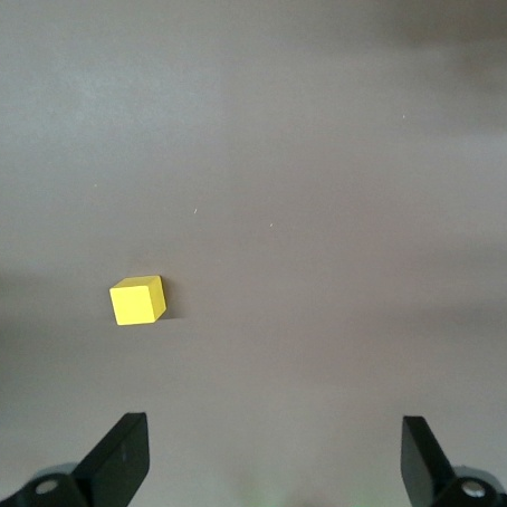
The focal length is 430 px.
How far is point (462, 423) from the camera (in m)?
0.63
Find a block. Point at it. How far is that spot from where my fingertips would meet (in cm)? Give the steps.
Where the fingertips would meet: at (279, 427), depth ≈ 16.4 cm
Block: at (137, 300), depth ≈ 53.9 cm
Forward = object depth − fingertip depth = 53.9 − 16.4 = 37.5 cm
Right of the fingertips ≈ -20.1 cm
Down from the fingertips ≈ -2.1 cm
Straight-line distance = √(forward² + right² + down²) = √(37.5² + (-20.1)² + (-2.1)²) = 42.6 cm
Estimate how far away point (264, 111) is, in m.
0.52
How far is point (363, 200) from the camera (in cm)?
55.0
